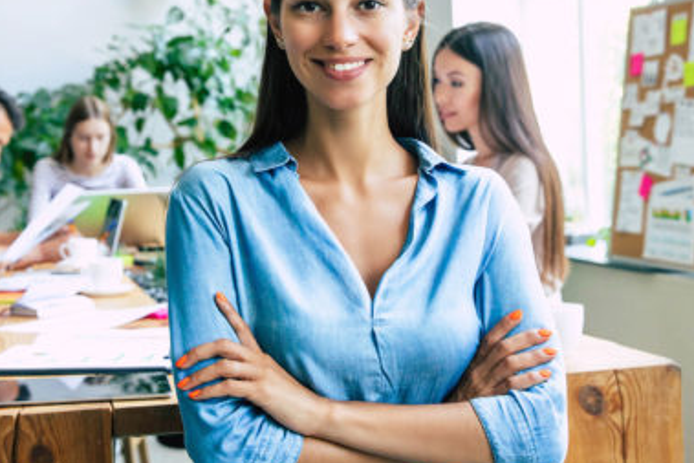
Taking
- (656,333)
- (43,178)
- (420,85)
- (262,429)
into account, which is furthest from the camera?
(43,178)

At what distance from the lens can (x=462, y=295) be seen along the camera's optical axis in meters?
1.21

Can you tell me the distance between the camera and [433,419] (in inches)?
45.2

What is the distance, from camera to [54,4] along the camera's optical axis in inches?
194

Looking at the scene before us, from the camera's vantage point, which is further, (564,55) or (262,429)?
(564,55)

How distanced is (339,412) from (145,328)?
2.96 ft

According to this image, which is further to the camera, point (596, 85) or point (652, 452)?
point (596, 85)

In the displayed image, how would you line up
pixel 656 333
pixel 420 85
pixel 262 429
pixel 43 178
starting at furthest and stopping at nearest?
pixel 43 178 > pixel 656 333 > pixel 420 85 > pixel 262 429

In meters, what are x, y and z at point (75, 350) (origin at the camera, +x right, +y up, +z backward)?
(-0.46, -0.20, -1.72)

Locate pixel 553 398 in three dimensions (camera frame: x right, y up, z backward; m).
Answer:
(0.24, -0.20, -1.20)

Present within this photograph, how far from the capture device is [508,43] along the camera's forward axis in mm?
2517

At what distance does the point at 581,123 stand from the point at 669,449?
3175 mm

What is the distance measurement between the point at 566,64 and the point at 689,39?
148 cm

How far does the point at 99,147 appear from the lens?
4109 millimetres

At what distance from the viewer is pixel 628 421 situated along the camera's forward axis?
141 cm

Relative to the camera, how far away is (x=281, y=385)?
3.71 ft

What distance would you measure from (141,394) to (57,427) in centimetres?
13

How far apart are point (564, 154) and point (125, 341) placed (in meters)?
3.19

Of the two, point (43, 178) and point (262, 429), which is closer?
point (262, 429)

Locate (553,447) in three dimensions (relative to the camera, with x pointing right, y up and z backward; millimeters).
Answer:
(242, -253, -1186)

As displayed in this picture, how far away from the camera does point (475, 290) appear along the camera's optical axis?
1.24 meters

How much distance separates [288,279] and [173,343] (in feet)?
0.50

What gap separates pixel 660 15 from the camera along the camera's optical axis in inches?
130
